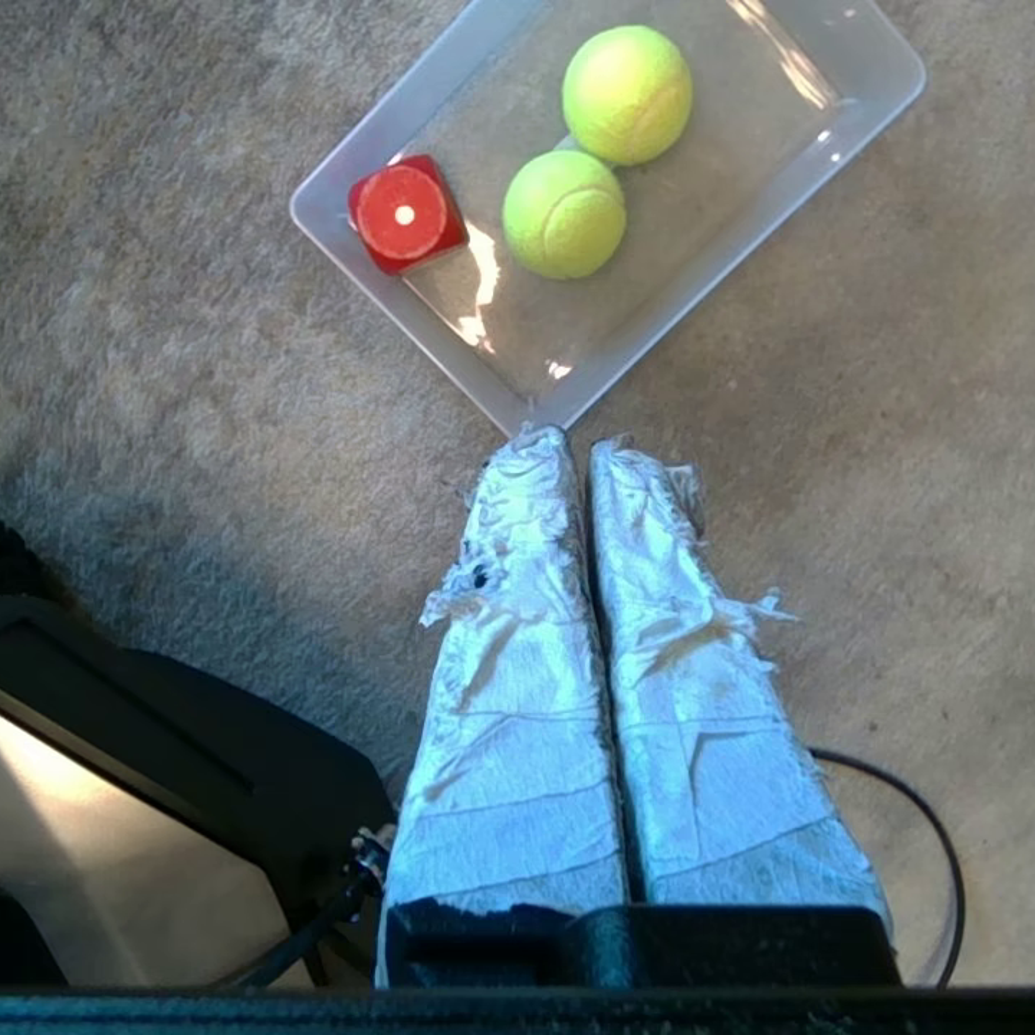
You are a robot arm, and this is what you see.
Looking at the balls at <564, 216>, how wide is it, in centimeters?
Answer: 6.1 centimeters
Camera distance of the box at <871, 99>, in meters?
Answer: 0.480 meters
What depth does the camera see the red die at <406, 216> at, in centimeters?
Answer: 47.5 centimeters
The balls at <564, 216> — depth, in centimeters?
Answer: 46.2 centimeters
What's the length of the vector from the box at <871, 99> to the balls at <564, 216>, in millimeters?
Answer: 175 millimeters
